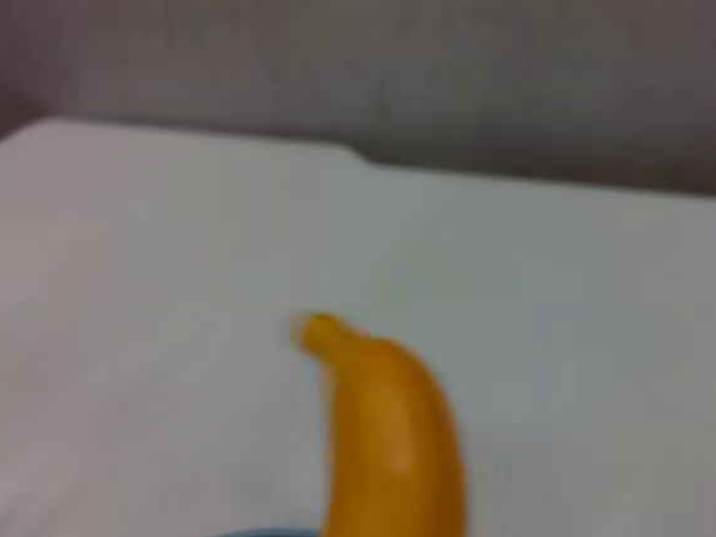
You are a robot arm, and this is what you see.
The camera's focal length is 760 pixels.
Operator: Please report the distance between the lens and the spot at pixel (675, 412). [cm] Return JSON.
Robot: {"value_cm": 34.5}
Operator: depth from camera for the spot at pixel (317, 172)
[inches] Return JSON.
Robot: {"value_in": 24.6}
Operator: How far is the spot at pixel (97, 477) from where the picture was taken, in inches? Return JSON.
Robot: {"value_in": 15.2}
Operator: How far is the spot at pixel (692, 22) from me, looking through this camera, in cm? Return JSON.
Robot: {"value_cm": 43.7}
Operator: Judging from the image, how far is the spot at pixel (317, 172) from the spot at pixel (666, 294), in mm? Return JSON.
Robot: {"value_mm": 306}
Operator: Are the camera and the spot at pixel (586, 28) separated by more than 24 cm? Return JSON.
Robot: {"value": true}
